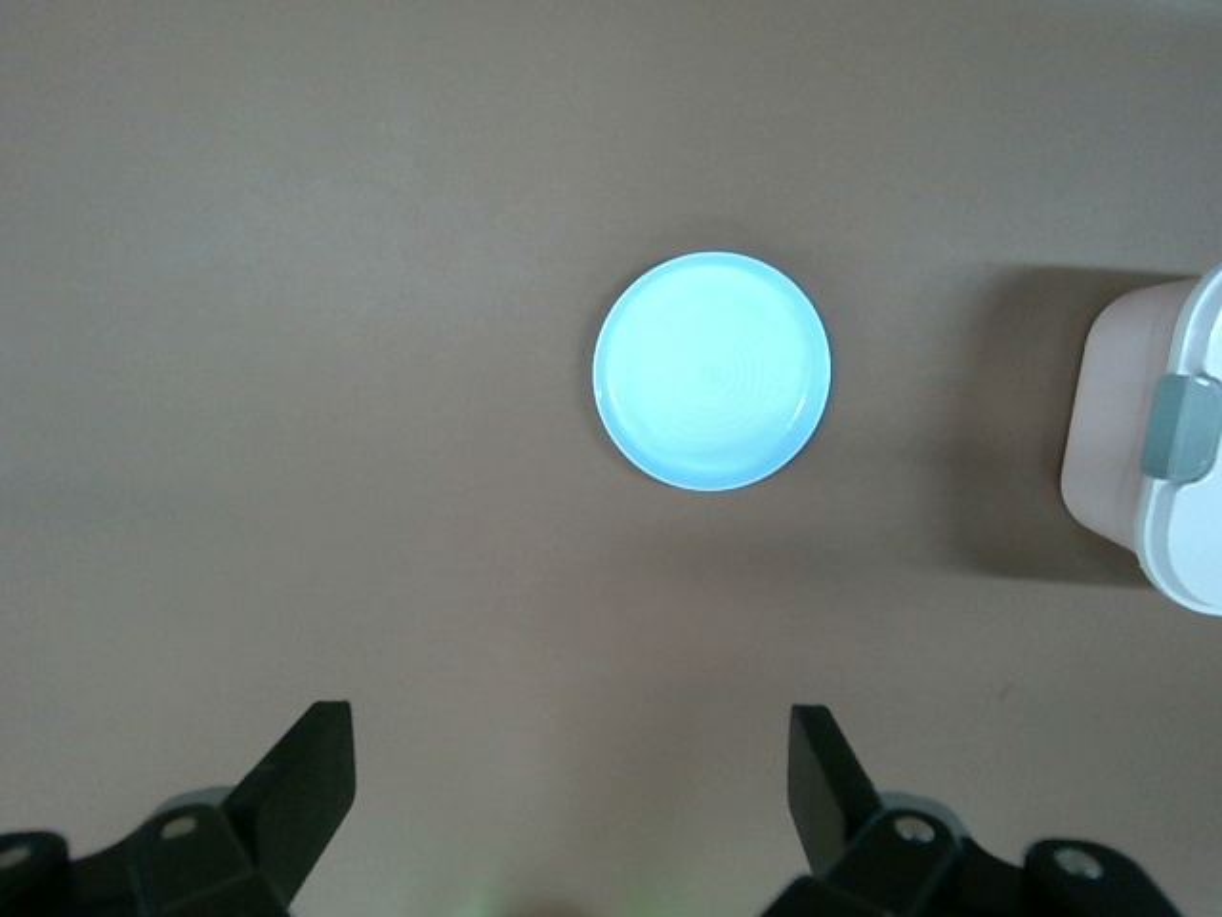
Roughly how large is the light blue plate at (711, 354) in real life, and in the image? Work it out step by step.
Physical span ≈ 18.4 cm
Edge pixels: (712, 253), (712, 490)
Span in the image = 490 - 253 = 237 px
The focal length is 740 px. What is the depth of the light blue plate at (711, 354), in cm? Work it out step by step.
Distance from the camera = focal length × physical span / span in the image = 740 × 18.4 / 237 = 57.5 cm
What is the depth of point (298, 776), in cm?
12.5
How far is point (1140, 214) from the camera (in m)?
0.57
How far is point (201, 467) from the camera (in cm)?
60.3
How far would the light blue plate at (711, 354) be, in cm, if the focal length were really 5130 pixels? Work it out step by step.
Distance from the camera = focal length × physical span / span in the image = 5130 × 18.4 / 237 = 398.3 cm
